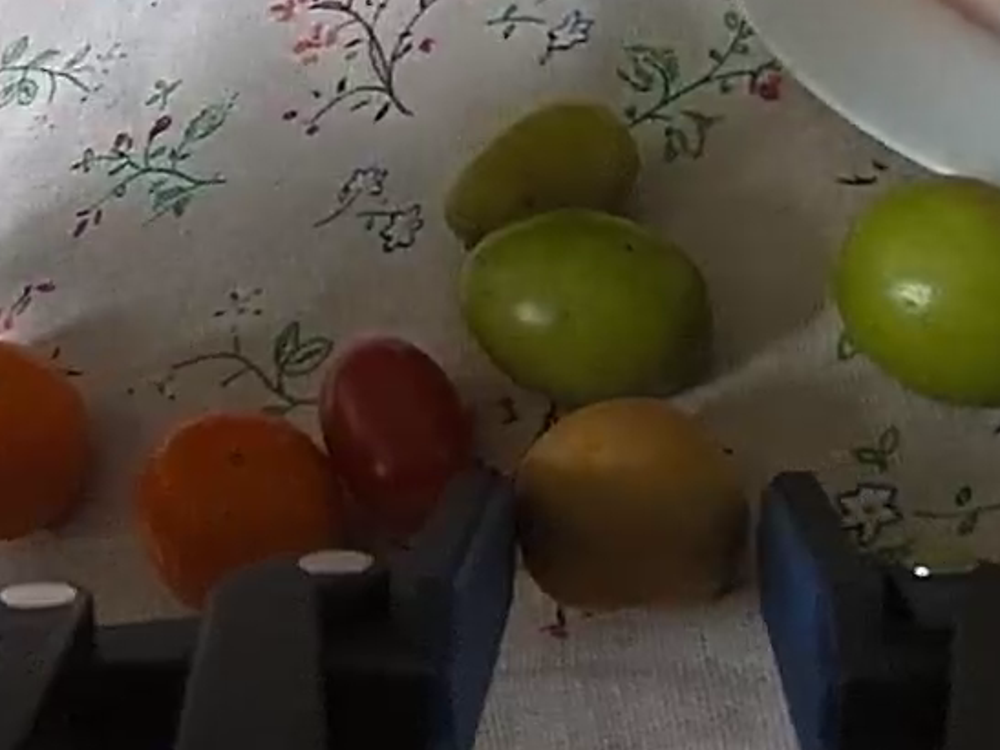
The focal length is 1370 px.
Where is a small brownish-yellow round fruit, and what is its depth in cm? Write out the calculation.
Location: (629, 502)
Edge pixels: (624, 402), (640, 610)
Size in the image = √((640 - 624)² + (610 - 402)²) = 209 px
Actual size ≈ 2.6 cm
Distance from the camera = focal length · actual size / size in the image = 1370 · 2.6 / 209 = 17.0 cm
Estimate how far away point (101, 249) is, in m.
0.253
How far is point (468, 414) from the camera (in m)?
0.192
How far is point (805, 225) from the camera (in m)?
0.206
